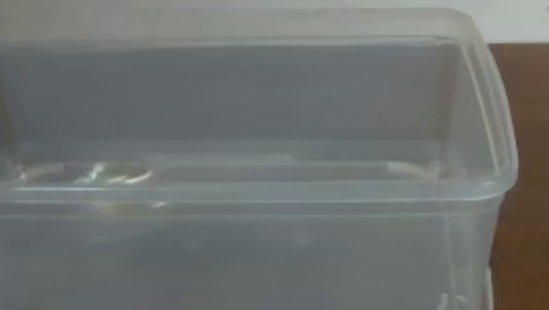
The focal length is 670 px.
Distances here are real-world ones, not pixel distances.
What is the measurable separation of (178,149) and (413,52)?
0.176 metres

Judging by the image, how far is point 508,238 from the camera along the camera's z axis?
37.0 cm

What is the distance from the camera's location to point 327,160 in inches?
17.56

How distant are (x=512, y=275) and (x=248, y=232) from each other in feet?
0.509

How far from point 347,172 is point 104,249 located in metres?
0.182

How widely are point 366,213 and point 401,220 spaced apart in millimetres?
15

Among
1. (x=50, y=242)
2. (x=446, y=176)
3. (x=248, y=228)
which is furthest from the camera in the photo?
(x=446, y=176)

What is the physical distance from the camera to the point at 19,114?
474 mm

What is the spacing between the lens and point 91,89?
1.496 feet

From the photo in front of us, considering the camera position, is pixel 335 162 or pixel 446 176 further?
pixel 335 162

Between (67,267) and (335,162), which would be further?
(335,162)

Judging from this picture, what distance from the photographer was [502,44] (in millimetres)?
591

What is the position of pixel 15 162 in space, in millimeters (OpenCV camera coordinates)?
(-174, 5, 481)

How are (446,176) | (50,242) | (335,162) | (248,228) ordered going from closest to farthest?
(248,228), (50,242), (446,176), (335,162)

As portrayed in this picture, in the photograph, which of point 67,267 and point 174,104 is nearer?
point 67,267

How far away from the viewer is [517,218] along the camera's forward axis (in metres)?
0.385

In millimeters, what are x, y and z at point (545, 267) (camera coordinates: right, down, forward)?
(146, 61, 347)

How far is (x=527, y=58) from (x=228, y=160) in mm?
284

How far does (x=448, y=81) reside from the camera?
1.319ft

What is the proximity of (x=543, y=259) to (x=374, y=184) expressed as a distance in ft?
0.518

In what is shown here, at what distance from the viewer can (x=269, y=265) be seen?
0.967ft

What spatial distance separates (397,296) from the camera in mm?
299

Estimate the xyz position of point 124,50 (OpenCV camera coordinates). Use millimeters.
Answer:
(-92, -66, 435)
